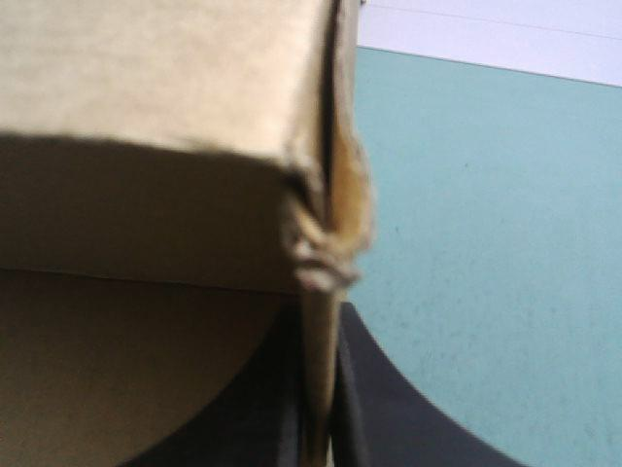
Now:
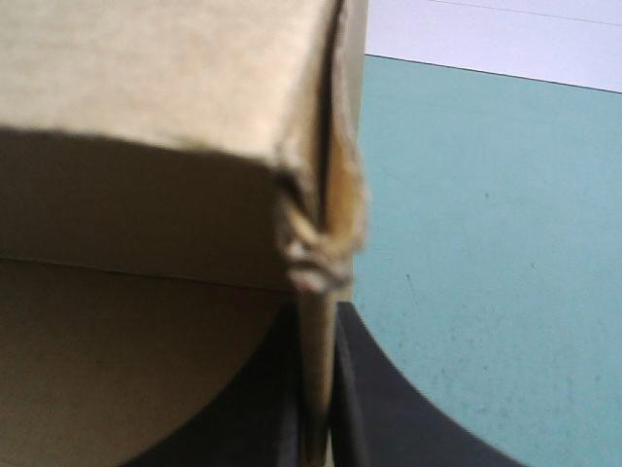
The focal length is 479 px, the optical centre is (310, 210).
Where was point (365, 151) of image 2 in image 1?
[359, 125]
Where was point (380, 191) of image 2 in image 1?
[371, 156]
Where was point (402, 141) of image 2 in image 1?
[391, 118]
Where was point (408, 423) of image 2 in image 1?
on the gripper
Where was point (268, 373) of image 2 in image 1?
on the gripper
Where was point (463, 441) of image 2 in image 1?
on the gripper
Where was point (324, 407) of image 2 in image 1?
on the gripper
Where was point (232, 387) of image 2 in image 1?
on the gripper
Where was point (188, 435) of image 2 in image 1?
on the gripper
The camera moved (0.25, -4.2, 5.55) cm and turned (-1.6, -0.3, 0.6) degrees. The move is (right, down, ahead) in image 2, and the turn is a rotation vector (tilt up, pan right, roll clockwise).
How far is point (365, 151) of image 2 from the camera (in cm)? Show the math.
Match in image 1: (359, 125)
Lens distortion: small
With the camera's turn undone = (359, 125) rotated by (1.6, 0.3, -0.6) degrees = (361, 111)
Disparity in y = 111 - 151 = -40 px
Pixels from centre = 111 - 210 = -99 px
Depth = (focal length * move down - pixels from centre * move ahead) / disparity = (479 * (-4.2) - (-99) * 5.55) / (-40) = (-2011.8 - (-549.45)) / (-40) = -1462.35 / (-40) = 36.6 cm
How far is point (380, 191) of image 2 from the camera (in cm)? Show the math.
Match in image 1: (371, 156)
Lens distortion: small
With the camera's turn undone = (371, 156) rotated by (1.6, 0.3, -0.6) degrees = (373, 142)
Disparity in y = 142 - 191 = -49 px
Pixels from centre = 142 - 210 = -68 px
Depth = (focal length * move down - pixels from centre * move ahead) / disparity = (479 * (-4.2) - (-68) * 5.55) / (-49) = (-2011.8 - (-377.4)) / (-49) = -1634.4 / (-49) = 33.4 cm
